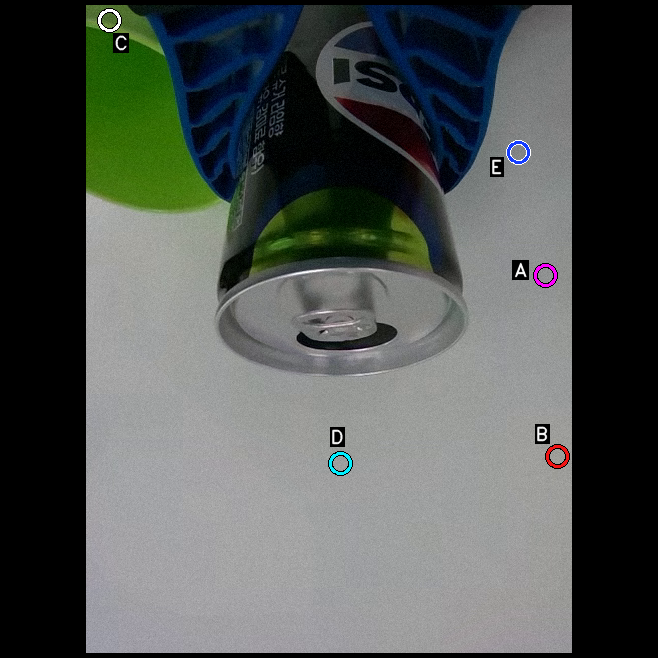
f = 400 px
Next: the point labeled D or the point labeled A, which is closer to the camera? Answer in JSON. {"value": "point labeled A"}
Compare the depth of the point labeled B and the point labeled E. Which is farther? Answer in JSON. {"value": "point labeled E"}
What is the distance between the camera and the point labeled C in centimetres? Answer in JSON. {"value_cm": 21.3}
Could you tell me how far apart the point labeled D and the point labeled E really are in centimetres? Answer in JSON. {"value_cm": 19.1}
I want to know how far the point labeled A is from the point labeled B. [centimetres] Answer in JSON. {"value_cm": 8.0}
